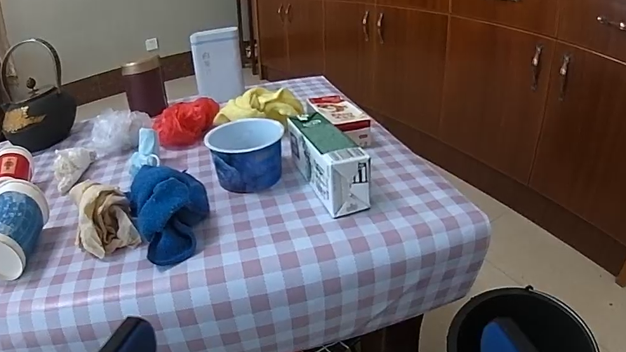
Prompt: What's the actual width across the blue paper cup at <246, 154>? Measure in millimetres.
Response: 68

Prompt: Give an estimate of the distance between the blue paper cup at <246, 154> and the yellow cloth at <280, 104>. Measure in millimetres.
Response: 148

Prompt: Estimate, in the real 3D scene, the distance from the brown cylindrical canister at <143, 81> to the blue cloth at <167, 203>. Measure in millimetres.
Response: 383

